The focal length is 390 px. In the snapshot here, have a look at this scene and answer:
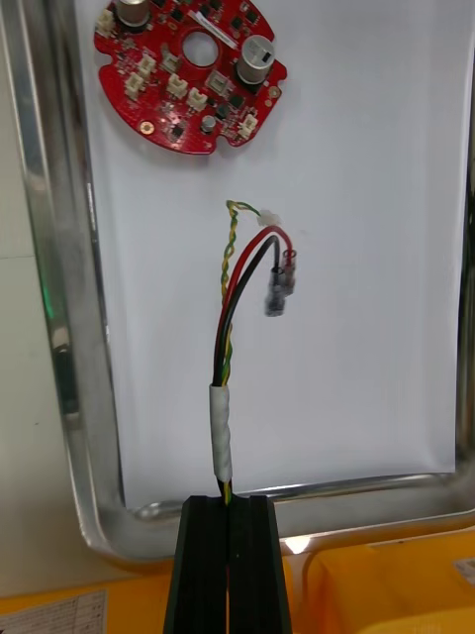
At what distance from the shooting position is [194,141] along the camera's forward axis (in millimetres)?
192

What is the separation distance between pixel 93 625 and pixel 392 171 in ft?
1.00

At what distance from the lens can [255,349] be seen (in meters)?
0.23

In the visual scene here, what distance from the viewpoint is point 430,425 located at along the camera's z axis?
25.1 cm

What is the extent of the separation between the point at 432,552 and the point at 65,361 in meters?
0.26

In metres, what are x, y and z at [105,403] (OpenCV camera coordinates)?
(-0.069, 0.049, 0.218)

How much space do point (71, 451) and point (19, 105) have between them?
0.16m

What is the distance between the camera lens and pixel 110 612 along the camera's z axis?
22.4 centimetres

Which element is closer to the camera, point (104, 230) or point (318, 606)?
point (104, 230)

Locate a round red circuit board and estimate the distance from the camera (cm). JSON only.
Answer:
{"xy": [188, 80], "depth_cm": 19.0}

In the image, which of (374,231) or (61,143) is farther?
(374,231)

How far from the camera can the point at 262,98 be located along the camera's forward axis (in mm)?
199

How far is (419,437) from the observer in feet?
0.82

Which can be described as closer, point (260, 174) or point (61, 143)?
point (61, 143)

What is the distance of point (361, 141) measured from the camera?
0.705 ft

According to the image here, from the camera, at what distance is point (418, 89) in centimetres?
21.3

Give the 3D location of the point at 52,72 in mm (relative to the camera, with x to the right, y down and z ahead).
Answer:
(-82, -114, 181)

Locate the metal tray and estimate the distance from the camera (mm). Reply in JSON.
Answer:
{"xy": [48, 297], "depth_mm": 186}

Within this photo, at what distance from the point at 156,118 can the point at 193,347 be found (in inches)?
4.74
